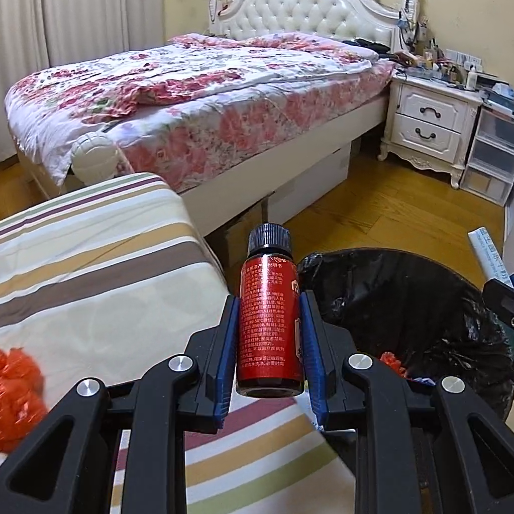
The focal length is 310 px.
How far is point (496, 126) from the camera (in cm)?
127.2
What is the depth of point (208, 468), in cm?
12.0
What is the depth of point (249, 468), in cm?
12.2
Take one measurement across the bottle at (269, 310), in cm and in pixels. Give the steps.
Physical span ≈ 2.1 cm
Edge pixels: (239, 310), (298, 310)
Apparent span = 298 - 239 = 59 px
